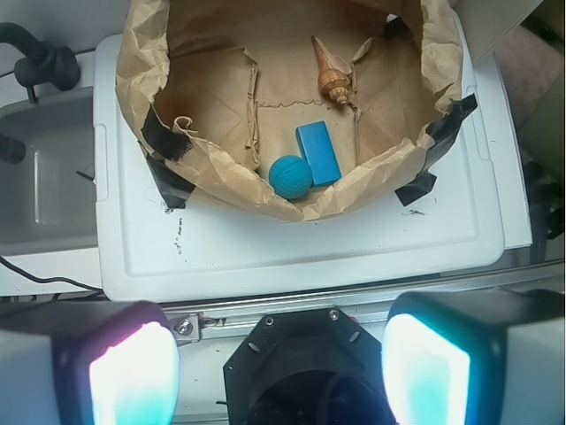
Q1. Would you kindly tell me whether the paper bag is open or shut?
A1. The paper bag is open at the top.

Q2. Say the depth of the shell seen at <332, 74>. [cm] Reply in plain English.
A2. I'd estimate 27 cm.

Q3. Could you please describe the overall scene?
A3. A brown paper bag with black tape on it sits on a white plastic surface, with a few small objects inside. A grey sink with a dark faucet is on the left. Parts of the gripper, with two brightly glowing areas, fill the bottom of the view.

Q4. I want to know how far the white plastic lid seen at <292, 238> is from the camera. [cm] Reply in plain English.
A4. Somewhere near 29 cm.

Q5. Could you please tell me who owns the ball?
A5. Sorry, the photo can't show that.

